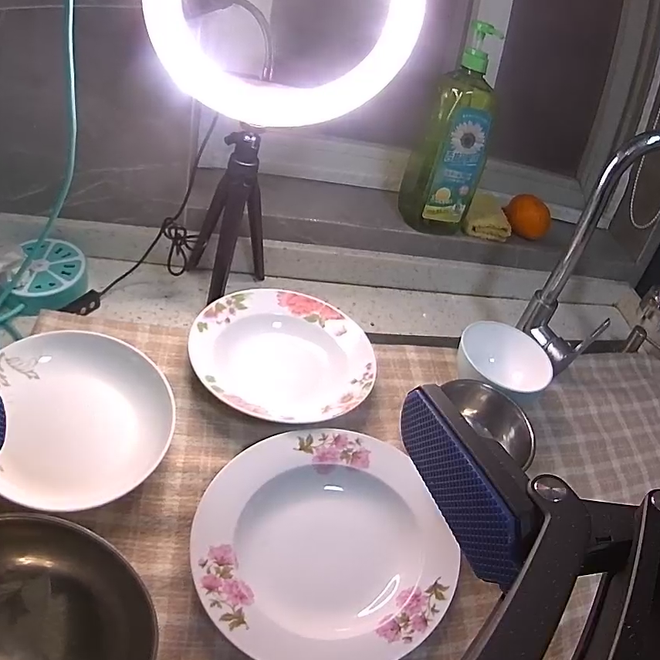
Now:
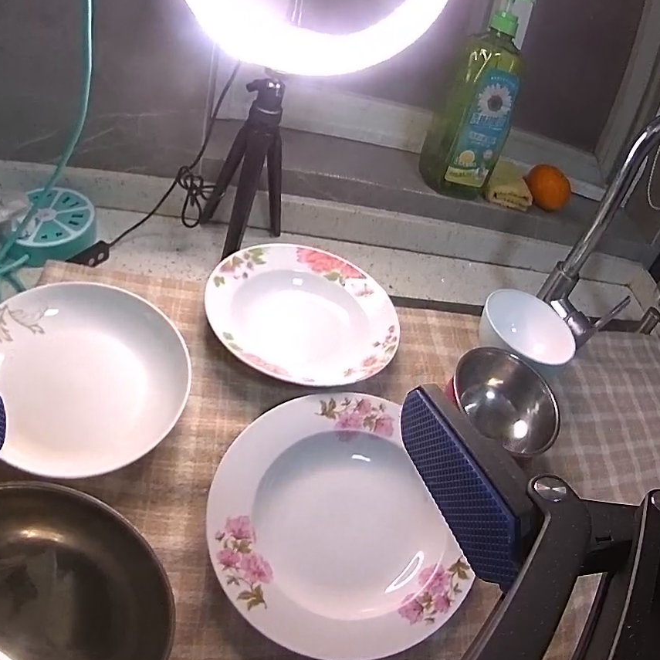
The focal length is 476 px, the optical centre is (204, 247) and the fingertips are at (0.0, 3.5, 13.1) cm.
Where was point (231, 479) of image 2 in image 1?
[213, 510]
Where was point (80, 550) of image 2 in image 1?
[73, 575]
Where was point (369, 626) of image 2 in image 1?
[348, 645]
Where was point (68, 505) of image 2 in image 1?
[61, 534]
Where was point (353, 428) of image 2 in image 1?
[330, 461]
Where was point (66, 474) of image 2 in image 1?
[59, 507]
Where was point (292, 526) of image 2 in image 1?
[273, 553]
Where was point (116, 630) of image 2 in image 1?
[107, 647]
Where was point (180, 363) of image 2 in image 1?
[165, 405]
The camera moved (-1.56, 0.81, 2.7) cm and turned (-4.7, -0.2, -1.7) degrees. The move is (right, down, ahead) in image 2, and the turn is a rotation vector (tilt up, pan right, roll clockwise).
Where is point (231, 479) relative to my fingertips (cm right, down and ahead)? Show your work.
In image 1: (213, 510)
Lens distortion: too large to triangulate
Depth: about 28.8 cm
Right of the camera: about 1.8 cm
Down from the camera: about 15.3 cm
Offset = (right, down, depth) - fingertips = (1.8, 15.3, 28.8) - (0.0, 3.5, 13.1) = (1.8, 11.8, 15.7) cm
Is that point where the fingertips would close? no
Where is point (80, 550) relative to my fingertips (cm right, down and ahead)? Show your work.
In image 1: (73, 575)
Lens distortion: too large to triangulate
Depth: about 22.0 cm
Right of the camera: about -6.9 cm
Down from the camera: about 16.9 cm
Offset = (right, down, depth) - fingertips = (-6.9, 16.9, 22.0) - (0.0, 3.5, 13.1) = (-6.9, 13.4, 8.9) cm
Is that point where the fingertips would close? no
